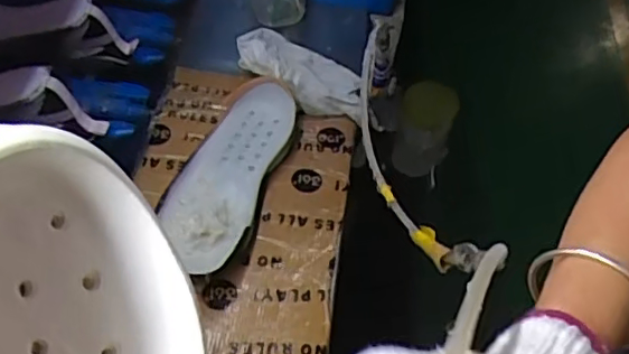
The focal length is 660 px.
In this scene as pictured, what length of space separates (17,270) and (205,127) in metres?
0.598

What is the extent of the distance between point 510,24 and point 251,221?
55.1 centimetres

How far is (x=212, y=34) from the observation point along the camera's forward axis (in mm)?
893

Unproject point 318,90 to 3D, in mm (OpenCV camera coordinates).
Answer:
(5, -103, 787)

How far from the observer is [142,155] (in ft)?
2.399

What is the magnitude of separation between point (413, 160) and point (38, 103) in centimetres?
48.0

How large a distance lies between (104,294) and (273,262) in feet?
1.588

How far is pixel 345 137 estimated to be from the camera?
2.548 feet

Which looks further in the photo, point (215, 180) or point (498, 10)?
point (498, 10)

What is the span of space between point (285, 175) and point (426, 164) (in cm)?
26.2

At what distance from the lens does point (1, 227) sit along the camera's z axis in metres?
0.170

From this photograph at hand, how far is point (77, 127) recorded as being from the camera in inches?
28.13

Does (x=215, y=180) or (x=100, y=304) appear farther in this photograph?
(x=215, y=180)

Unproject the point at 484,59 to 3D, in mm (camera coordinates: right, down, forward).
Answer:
(261, -180, 1020)

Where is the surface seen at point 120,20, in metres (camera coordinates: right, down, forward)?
(-0.254, -0.204, 0.865)

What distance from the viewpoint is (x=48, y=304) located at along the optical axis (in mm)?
178

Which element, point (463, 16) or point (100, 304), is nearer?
point (100, 304)

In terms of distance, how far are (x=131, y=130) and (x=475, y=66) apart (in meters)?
0.540

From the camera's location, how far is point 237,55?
32.22 inches

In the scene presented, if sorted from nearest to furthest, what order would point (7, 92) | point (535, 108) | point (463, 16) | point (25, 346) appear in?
1. point (25, 346)
2. point (7, 92)
3. point (463, 16)
4. point (535, 108)

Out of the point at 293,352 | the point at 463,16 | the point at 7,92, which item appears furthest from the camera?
the point at 463,16

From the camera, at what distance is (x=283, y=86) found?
2.443 ft

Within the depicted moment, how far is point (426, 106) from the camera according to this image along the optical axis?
853 millimetres
